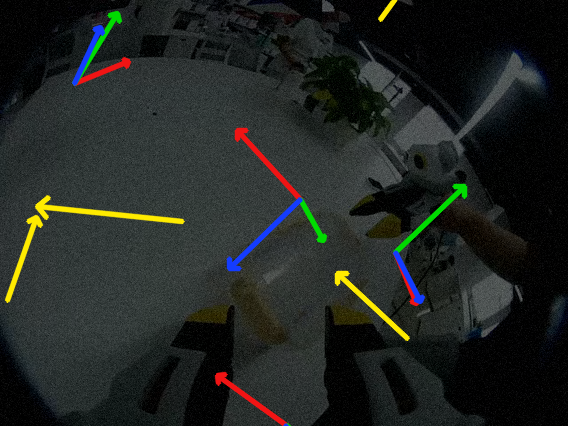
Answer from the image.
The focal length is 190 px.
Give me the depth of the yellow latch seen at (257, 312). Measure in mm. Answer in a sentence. The scene depth at the yellow latch seen at (257, 312) is 140 mm.
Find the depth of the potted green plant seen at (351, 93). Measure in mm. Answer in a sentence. Measured from the camera, the potted green plant seen at (351, 93) is 493 mm away.
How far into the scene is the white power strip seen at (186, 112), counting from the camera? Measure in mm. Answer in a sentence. From the lens, the white power strip seen at (186, 112) is about 325 mm away.
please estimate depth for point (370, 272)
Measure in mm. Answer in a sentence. The distance from the camera to point (370, 272) comes out to 367 mm.
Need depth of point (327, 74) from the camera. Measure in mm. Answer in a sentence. From the lens, point (327, 74) is about 486 mm away.
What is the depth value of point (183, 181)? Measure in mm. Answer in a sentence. The estimated depth of point (183, 181) from the camera is 238 mm.
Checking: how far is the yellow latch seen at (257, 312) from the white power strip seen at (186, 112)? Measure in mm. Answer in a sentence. The direct distance between the yellow latch seen at (257, 312) and the white power strip seen at (186, 112) works out to 407 mm.
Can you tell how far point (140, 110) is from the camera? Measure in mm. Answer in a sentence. From the viewpoint of this photo, point (140, 110) is 254 mm away.
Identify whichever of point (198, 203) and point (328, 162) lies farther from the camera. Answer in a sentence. Between point (198, 203) and point (328, 162), the object deeper in the scene is point (328, 162).
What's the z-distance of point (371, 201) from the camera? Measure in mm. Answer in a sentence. Point (371, 201) sits 271 mm from the camera.
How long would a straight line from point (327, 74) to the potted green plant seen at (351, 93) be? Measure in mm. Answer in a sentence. A string stretched from point (327, 74) to the potted green plant seen at (351, 93) would measure 103 mm.
